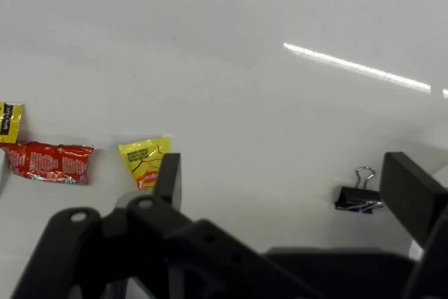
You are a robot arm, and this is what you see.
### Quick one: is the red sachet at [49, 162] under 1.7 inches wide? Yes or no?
Yes.

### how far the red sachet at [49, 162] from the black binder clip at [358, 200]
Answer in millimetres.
Approximately 244 millimetres.

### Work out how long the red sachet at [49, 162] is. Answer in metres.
Approximately 0.061 metres.

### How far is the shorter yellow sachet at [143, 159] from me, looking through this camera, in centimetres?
Approximately 28.5 centimetres.

